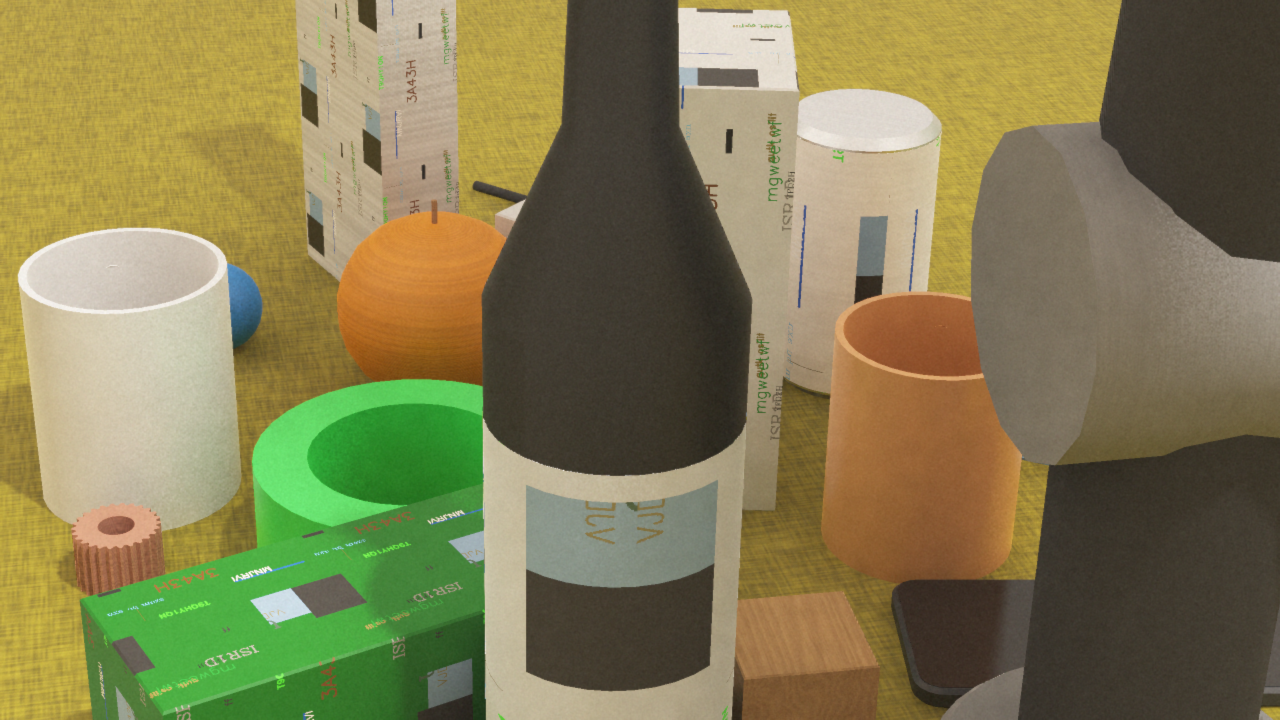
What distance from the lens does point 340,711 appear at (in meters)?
0.685

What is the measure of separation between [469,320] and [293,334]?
0.428 ft

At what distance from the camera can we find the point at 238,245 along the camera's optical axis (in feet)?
3.605

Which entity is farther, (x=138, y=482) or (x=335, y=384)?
(x=335, y=384)

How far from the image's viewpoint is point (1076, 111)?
1291 millimetres

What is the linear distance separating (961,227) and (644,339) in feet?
1.879

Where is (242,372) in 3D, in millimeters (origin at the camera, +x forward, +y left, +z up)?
(980, 174, -5)

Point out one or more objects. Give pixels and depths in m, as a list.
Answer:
- cube (802, 660): 0.716 m
- can (855, 216): 0.924 m

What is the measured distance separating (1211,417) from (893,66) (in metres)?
0.795

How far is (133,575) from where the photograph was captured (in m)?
0.815

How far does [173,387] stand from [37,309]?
5.7cm

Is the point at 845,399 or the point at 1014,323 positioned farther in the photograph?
the point at 845,399

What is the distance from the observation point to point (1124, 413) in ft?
1.883

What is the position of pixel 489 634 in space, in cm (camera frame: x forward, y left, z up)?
(66.3, 4.5, -8.2)

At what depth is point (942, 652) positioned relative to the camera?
78.6 cm

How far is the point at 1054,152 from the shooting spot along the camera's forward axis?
0.578 m

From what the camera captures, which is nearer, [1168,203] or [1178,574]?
[1168,203]

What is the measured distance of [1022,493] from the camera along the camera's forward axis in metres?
0.902
